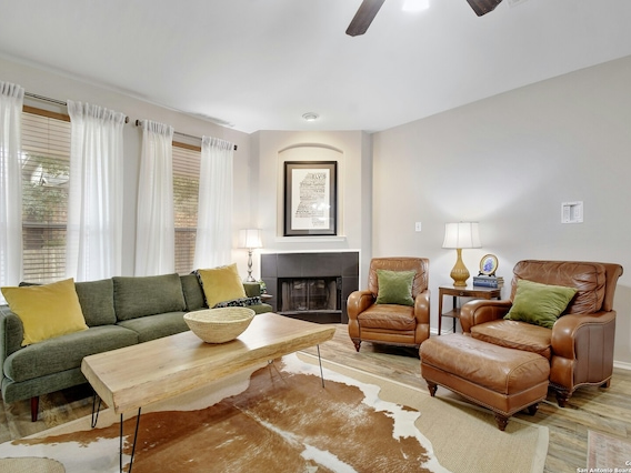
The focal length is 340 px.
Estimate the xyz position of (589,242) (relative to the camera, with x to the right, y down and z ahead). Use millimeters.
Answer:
(2513, 56, 3148)

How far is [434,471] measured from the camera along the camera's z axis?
1.64 metres

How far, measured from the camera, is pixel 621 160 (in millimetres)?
3004

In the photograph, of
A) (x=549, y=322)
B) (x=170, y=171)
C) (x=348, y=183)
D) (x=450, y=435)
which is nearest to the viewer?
(x=450, y=435)

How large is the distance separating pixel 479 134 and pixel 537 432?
3.01 metres

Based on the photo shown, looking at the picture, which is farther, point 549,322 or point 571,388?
point 549,322

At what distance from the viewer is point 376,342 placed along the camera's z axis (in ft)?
11.0

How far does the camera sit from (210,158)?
4311mm

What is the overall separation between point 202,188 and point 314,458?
131 inches

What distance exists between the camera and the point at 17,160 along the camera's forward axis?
2.79m

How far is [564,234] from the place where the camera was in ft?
10.8

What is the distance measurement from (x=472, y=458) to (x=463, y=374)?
51 cm

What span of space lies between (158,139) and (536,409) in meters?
4.12

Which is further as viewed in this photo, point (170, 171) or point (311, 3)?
point (170, 171)

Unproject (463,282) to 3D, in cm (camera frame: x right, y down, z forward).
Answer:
(160, 50, 369)

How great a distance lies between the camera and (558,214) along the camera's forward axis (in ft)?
10.9

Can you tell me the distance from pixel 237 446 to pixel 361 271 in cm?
311

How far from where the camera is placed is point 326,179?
477 cm

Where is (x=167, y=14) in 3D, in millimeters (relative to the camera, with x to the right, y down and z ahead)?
(-1018, -1522, 2367)

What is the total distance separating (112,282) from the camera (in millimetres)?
3154

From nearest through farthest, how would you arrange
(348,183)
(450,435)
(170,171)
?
(450,435), (170,171), (348,183)

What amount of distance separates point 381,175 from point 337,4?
2.78m

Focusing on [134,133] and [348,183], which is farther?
[348,183]
